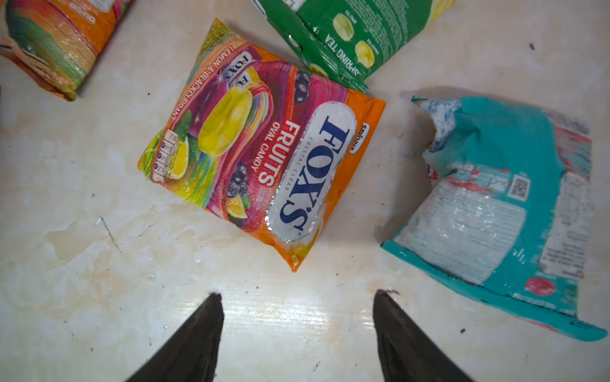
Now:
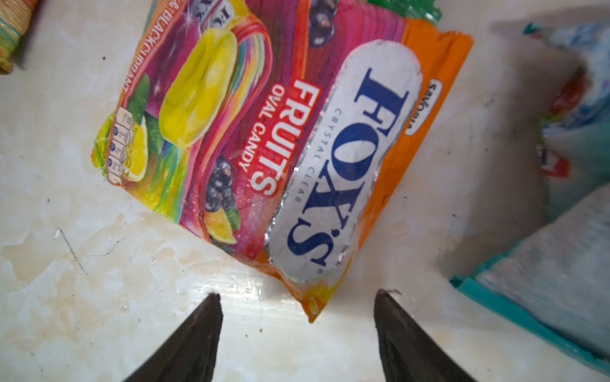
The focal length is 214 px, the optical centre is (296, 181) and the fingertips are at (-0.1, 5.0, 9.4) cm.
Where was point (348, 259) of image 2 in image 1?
[317, 228]
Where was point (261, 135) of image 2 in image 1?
[266, 150]
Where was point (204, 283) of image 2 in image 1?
[216, 255]
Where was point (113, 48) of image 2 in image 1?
[156, 87]
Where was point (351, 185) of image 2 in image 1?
[318, 180]
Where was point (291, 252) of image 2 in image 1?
[282, 221]
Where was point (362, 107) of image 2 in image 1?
[323, 137]
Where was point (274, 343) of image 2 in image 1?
[267, 295]
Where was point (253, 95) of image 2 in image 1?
[261, 127]
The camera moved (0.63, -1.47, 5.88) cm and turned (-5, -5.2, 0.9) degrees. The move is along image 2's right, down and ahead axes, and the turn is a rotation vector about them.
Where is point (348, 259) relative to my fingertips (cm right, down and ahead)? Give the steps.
In image 1: (317, 228)
Lens distortion: small
Without the rotation = (317, 228) rotated by (5, 5.2, -0.9) degrees = (337, 209)
Disparity in y = 209 − 259 = -50 px
Pixels from centre = 209 − 181 = 28 px
Depth = (focal length × move down − pixels from centre × move ahead) ÷ disparity = (214 × (-1.47) − 28 × 5.88) ÷ (-50) = (-314.58 − 164.64) ÷ (-50) = -479.22 ÷ (-50) = 9.6 cm
Right of the camera ≈ 2.3 cm
Down from the camera ≈ 3.3 cm
Offset = (right, down, depth) − fingertips = (2.3, 3.3, 9.6) − (-0.1, 5.0, 9.4) = (2.4, -1.7, 0.2) cm
Is that point where the fingertips would close? maybe
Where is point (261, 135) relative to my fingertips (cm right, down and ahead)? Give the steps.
In image 1: (266, 150)
Lens distortion: small
Without the rotation = (266, 150) rotated by (5, 5.2, -0.9) degrees = (285, 131)
Disparity in x = 285 − 261 = 24 px
Pixels from centre = 285 − 296 = -11 px
Depth = (focal length × move right − pixels from centre × move ahead) ÷ disparity = (214 × 0.63 − (-11) × 5.88) ÷ 24 = (134.82 − (-64.68)) ÷ 24 = 199.5 ÷ 24 = 8.3 cm
Right of the camera = (x − centre x) × depth ÷ focal length = (261 − 296) × 8.3 ÷ 214 = -1.4 cm
Down from the camera = (y − centre y) × depth ÷ focal length = (135 − 181) × 8.3 ÷ 214 = -1.8 cm
Offset = (right, down, depth) − fingertips = (-1.4, -1.8, 8.3) − (-0.1, 5.0, 9.4) = (-1.3, -6.8, -1.1) cm
Is that point where the fingertips would close? no
